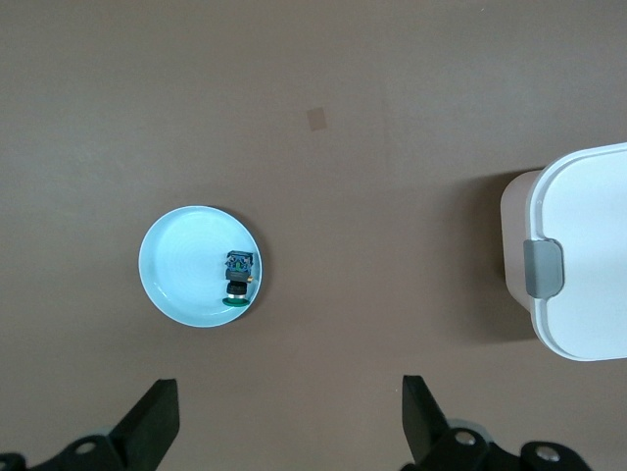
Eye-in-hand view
Please give distance of the box seen at (x=588, y=246) from the plate seen at (x=171, y=260).
about 538 mm
Measure the straight-line distance from the surface at (x=583, y=287) to the surface at (x=268, y=295).
about 403 mm
Let me check the distance from the surface at (x=134, y=287) to the surface at (x=222, y=149).
about 255 mm
Tell me how far into the scene the plate seen at (x=171, y=260) sits, measured from the camera.
about 576 mm
